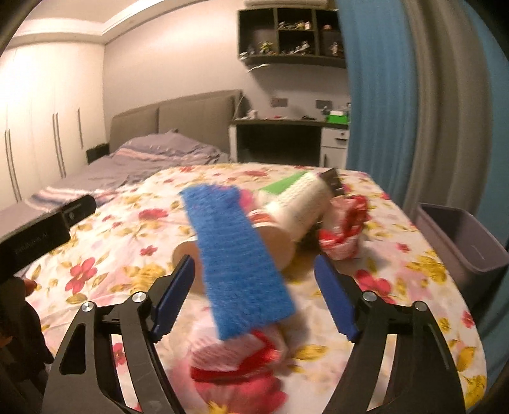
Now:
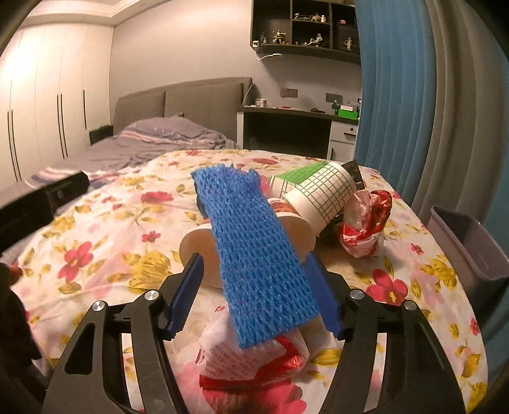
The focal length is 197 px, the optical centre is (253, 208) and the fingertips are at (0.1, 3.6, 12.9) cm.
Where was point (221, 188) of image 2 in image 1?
[204, 205]
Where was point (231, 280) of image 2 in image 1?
[212, 283]
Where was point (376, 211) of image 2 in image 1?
[352, 215]
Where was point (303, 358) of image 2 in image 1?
[280, 352]
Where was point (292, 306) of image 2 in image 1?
[268, 304]
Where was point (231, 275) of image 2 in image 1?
[212, 279]
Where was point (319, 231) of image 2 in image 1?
[299, 237]
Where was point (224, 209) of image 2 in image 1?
[207, 223]
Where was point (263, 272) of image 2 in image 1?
[241, 276]
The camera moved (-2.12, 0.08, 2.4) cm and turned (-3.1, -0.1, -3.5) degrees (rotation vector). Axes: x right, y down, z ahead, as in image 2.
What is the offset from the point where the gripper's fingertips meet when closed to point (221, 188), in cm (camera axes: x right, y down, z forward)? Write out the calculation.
Same point in image 1: (204, 205)
Lens distortion: small
Without the rotation = (204, 205) rotated by (3.1, 0.1, 3.5) degrees = (205, 191)
Parallax in x = 205 - 221 = -16 px
Pixels from centre = 205 - 253 = -48 px
Depth = (focal length * move right - pixels from centre * move ahead) / parallax = (197 * (-2.12) - (-48) * 2.4) / (-16) = (-417.64 - (-115.2)) / (-16) = -302.44 / (-16) = 18.9 cm
Right of the camera = (x - centre x) * depth / focal length = (221 - 253) * 18.9 / 197 = -3.1 cm
Down from the camera = (y - centre y) * depth / focal length = (188 - 208) * 18.9 / 197 = -1.9 cm
Offset = (right, down, depth) - fingertips = (-3.1, -1.9, 18.9) - (0.1, 3.6, 12.9) = (-3.2, -5.5, 6.0) cm
Between the fingers? no
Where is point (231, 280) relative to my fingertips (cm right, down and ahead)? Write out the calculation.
Same point in image 1: (212, 283)
Lens distortion: too large to triangulate
Estimated depth ~ 13.0 cm
Right of the camera ~ -1.5 cm
Down from the camera ~ 5.0 cm
Offset = (right, down, depth) - fingertips = (-1.5, 5.0, 13.0) - (0.1, 3.6, 12.9) = (-1.6, 1.4, 0.1) cm
Between the fingers? maybe
